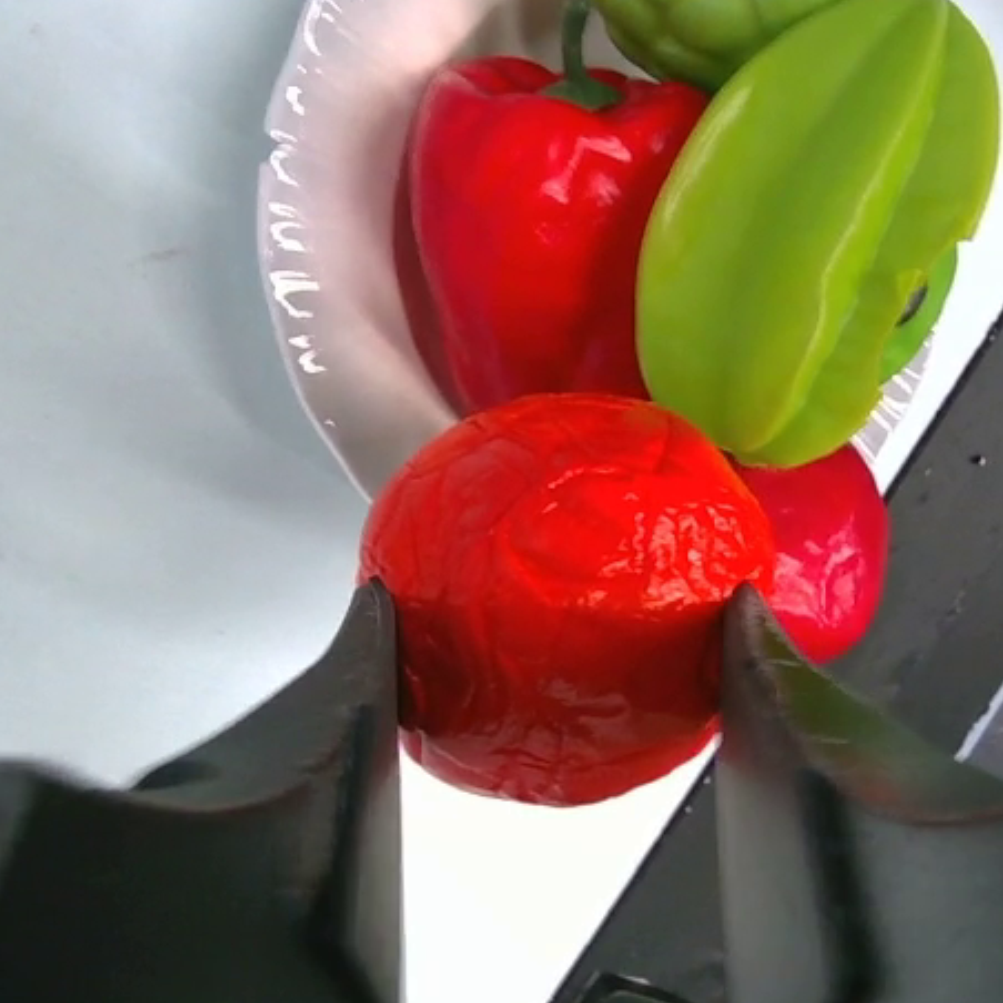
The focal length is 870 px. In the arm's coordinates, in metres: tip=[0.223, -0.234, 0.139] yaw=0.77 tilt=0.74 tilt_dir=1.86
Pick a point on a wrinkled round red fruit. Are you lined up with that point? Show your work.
Wrinkled round red fruit: at (564, 566)
Where the gripper would land, going straight down: (578, 609)
Offset right in the picture ≈ -0.012 m
Offset up in the picture ≈ 0.015 m
Picture right, in the arm's axes = (cos(yaw), sin(yaw)) = (cos(0.77), sin(0.77)) = (0.718, 0.696)
Picture up, in the arm's axes = (-sin(yaw), cos(yaw)) = (-0.696, 0.718)
Move = offset right * picture right + offset up * picture up = -0.012 * (0.718, 0.696) + 0.015 * (-0.696, 0.718) = (-0.019, 0.002) m
New position = tip + move = (0.223, -0.234) + (-0.019, 0.002) = (0.204, -0.232) m
Distance to move = sqrt((-0.019)^2 + 0.002^2) = 0.019 m
Lined up (within 0.02 m)? 0.019 < 0.02, so yes
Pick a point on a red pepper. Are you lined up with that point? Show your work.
Red pepper: at (515, 211)
Where the gripper would land, going straight down: (578, 609)
Offset right in the picture ≈ 0.004 m
Offset up in the picture ≈ 0.069 m
Picture right, in the arm's axes = (cos(yaw), sin(yaw)) = (cos(0.77), sin(0.77)) = (0.718, 0.696)
Picture up, in the arm's axes = (-sin(yaw), cos(yaw)) = (-0.696, 0.718)
Move = offset right * picture right + offset up * picture up = 0.004 * (0.718, 0.696) + 0.069 * (-0.696, 0.718) = (-0.045, 0.052) m
New position = tip + move = (0.223, -0.234) + (-0.045, 0.052) = (0.178, -0.182) m
Distance to move = sqrt((-0.045)^2 + 0.052^2) = 0.069 m
Lined up (within 0.02 m)? 0.069 >= 0.02, so no
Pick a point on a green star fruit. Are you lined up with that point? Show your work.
Green star fruit: at (815, 223)
Where the gripper would land, going straight down: (578, 609)
Offset right in the picture ≈ 0.047 m
Offset up in the picture ≈ 0.064 m
Picture right, in the arm's axes = (cos(yaw), sin(yaw)) = (cos(0.77), sin(0.77)) = (0.718, 0.696)
Picture up, in the arm's axes = (-sin(yaw), cos(yaw)) = (-0.696, 0.718)
Move = offset right * picture right + offset up * picture up = 0.047 * (0.718, 0.696) + 0.064 * (-0.696, 0.718) = (-0.011, 0.079) m
New position = tip + move = (0.223, -0.234) + (-0.011, 0.079) = (0.212, -0.155) m
Distance to move = sqrt((-0.011)^2 + 0.079^2) = 0.080 m
Lined up (within 0.02 m)? 0.080 >= 0.02, so no
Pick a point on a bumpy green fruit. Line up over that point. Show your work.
Bumpy green fruit: at (726, 1)
Where the gripper would land, going straight down: (578, 609)
Offset right in the picture ≈ 0.044 m
Offset up in the picture ≈ 0.109 m
Picture right, in the arm's axes = (cos(yaw), sin(yaw)) = (cos(0.77), sin(0.77)) = (0.718, 0.696)
Picture up, in the arm's axes = (-sin(yaw), cos(yaw)) = (-0.696, 0.718)
Move = offset right * picture right + offset up * picture up = 0.044 * (0.718, 0.696) + 0.109 * (-0.696, 0.718) = (-0.044, 0.109) m
New position = tip + move = (0.223, -0.234) + (-0.044, 0.109) = (0.179, -0.125) m
Distance to move = sqrt((-0.044)^2 + 0.109^2) = 0.118 m
Already lined up (within 0.02 m)? 0.118 >= 0.02, so no
